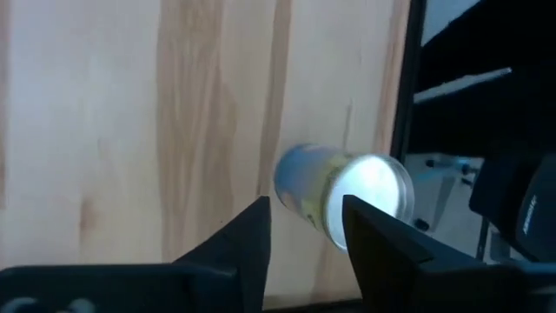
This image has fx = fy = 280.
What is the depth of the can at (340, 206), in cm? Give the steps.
Real span ~ 5.9 cm
Edge pixels: (335, 244), (349, 153)
Span in the image = sqrt((349 - 335)**2 + (244 - 153)**2) = 92 px
Depth = focal length * real span / span in the image = 280 * 5.9 / 92 = 18.0 cm
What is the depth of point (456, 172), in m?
0.340
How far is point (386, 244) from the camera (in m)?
0.071
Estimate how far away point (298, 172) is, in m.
0.223
